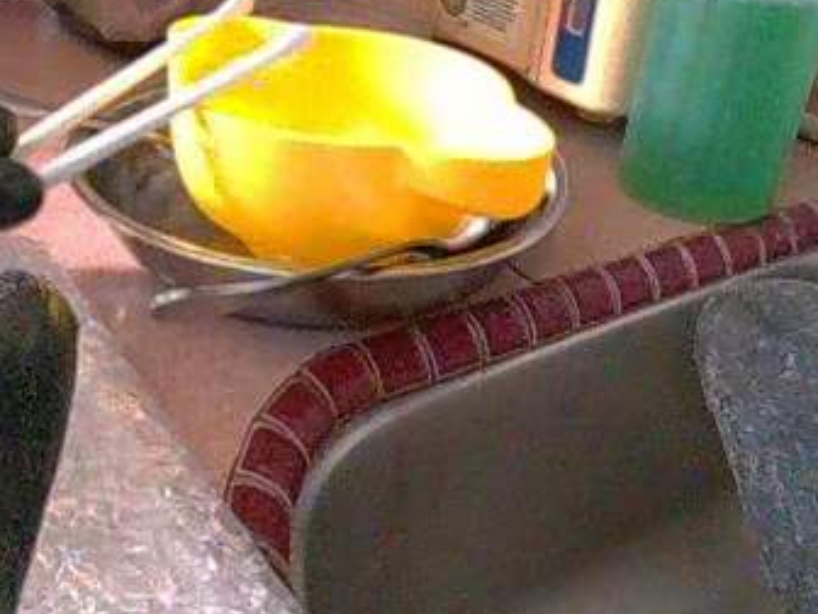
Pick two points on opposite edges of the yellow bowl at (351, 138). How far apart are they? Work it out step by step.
Actual size ~ 10.4 cm
Edge pixels: (183, 177), (515, 101)
Size in the image = sqrt((515 - 183)**2 + (177 - 101)**2) = 341 px
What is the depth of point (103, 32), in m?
0.47
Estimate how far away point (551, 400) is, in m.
0.32
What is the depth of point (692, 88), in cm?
34.5
